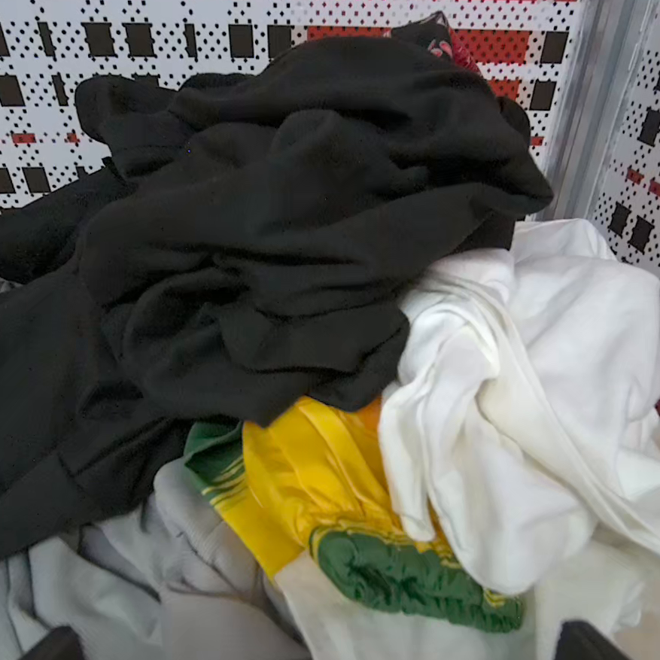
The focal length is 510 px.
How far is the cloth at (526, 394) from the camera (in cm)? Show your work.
Physical span ≈ 10.2 cm
Endpoints: (490, 250), (567, 558)
Span in pixels = √((567 − 490)² + (558 − 250)²) = 317 px
Distance = focal length × physical span ÷ span in pixels = 510 × 10.2 ÷ 317 = 16.4 cm
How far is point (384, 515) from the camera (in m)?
0.155
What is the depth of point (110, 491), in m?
0.184
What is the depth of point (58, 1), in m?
0.375
